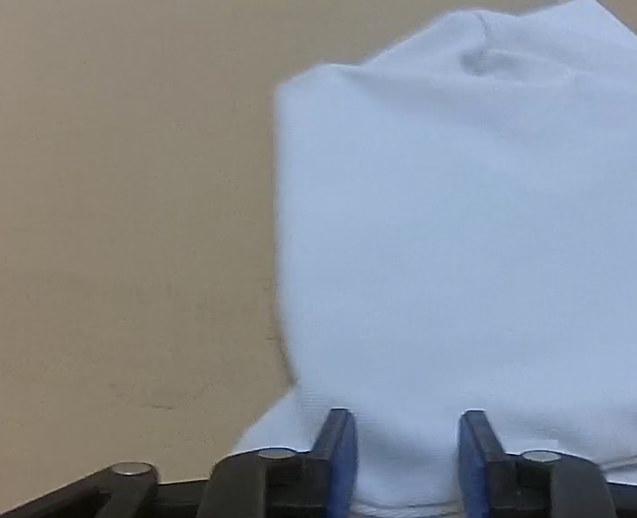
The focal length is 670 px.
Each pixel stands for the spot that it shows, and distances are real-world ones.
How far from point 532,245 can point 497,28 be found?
8.7 cm

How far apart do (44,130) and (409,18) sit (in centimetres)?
19.5

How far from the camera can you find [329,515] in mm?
100

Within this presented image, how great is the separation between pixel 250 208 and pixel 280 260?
46mm

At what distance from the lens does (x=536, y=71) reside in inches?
8.25

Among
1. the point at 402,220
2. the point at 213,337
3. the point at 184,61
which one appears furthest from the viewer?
the point at 184,61

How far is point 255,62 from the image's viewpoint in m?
0.318

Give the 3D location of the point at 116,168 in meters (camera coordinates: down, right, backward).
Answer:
(-0.040, -0.092, -0.288)

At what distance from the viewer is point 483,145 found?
0.196m

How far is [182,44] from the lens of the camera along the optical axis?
342 mm

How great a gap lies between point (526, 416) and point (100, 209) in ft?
0.632

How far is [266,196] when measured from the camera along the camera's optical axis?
260 millimetres

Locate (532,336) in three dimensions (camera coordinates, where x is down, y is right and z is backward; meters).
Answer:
(0.022, 0.059, -0.178)

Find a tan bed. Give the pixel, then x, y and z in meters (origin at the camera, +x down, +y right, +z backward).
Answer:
(73,71), at (-0.104, -0.141, -0.348)

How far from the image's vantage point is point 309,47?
31.8cm

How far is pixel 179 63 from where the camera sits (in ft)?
1.084

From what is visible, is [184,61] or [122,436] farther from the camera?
[184,61]

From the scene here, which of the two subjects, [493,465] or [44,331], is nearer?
[493,465]
